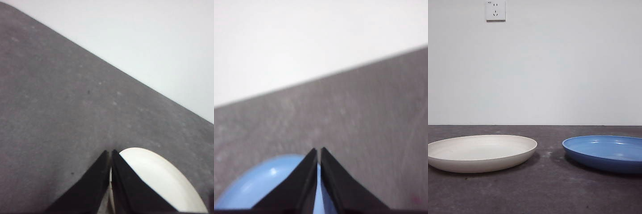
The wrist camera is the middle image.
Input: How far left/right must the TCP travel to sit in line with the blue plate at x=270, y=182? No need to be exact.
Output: Measured sideways from the fingers, the position of the blue plate at x=270, y=182 is 3 inches to the left.
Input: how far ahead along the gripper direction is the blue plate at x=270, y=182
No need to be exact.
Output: Depth-wise, along the approach, the blue plate at x=270, y=182 lies in front of the fingers by 7 inches.
